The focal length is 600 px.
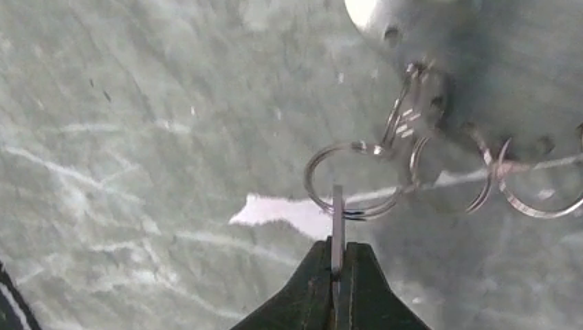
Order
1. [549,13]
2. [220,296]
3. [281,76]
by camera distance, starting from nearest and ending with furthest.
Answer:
[549,13], [281,76], [220,296]

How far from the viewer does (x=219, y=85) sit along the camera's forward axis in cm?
16.6

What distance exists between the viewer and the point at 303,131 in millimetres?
162

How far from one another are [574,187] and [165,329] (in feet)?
0.479

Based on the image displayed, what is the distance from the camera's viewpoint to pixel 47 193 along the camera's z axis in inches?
8.19

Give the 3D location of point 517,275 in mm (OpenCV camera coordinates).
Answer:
(62, 30, 155)

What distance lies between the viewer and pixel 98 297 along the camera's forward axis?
0.221 meters

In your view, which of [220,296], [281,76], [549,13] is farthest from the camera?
[220,296]

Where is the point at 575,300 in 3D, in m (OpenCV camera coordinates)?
(0.077, 0.037, 0.152)

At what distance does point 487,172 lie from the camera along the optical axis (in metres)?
0.147

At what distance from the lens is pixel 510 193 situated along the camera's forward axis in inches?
5.77

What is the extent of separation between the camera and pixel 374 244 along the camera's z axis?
0.168 metres

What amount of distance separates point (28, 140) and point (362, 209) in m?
0.111

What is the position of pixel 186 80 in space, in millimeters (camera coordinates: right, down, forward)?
(-28, -23, 169)

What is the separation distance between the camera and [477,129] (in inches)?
5.64

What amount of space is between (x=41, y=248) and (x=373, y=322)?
166mm

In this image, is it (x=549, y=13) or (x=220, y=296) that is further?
(x=220, y=296)

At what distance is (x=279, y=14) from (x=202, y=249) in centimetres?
8.1

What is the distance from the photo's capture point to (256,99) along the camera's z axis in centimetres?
16.3

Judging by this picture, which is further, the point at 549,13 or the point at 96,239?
the point at 96,239

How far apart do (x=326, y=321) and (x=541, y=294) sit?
89 mm

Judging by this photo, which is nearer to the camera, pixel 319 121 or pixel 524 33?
pixel 524 33

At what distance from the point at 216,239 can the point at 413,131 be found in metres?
0.074
